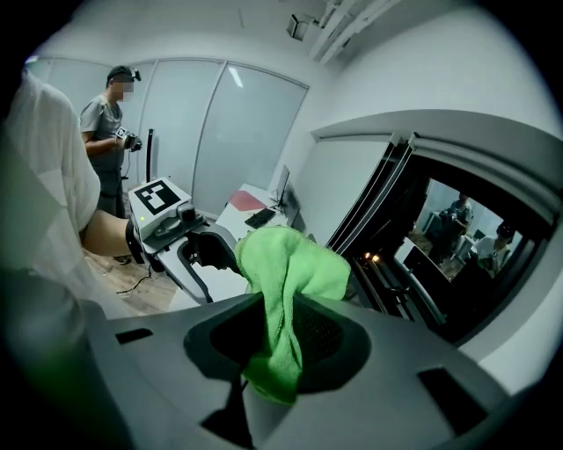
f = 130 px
Of the green cloth at (294, 264) and the spot at (212, 272), is the latter farther from the camera? Return JSON.
Answer: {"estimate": true}
Checking: how far is the spot at (201, 151) from my camera right now? [metres] Return JSON.
Answer: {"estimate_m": 1.57}
Ranking the spot at (370, 166) and the spot at (267, 178) by distance from the camera, which comes out farther? Return JSON.
Answer: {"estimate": "spot at (267, 178)"}
What distance is the spot at (303, 170) from the camera at? [metres] Return JSON.
Answer: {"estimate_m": 1.80}
What distance is the spot at (218, 196) from the camera at? [metres] Return JSON.
Answer: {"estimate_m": 1.94}
